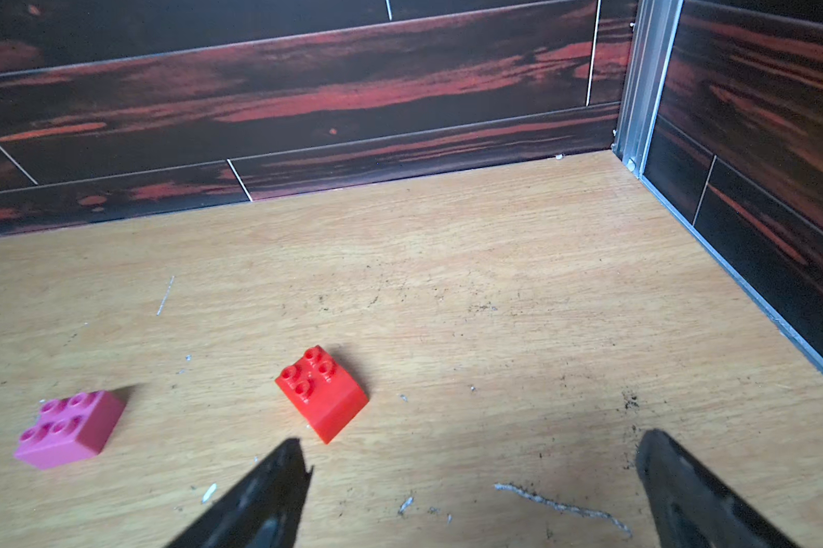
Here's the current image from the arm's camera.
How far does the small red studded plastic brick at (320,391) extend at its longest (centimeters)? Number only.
5.0
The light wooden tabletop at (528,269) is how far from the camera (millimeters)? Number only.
304
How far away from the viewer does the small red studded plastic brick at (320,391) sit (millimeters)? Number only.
210
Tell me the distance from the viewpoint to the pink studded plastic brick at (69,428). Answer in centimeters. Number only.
20.6
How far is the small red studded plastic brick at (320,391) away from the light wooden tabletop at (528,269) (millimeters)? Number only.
182
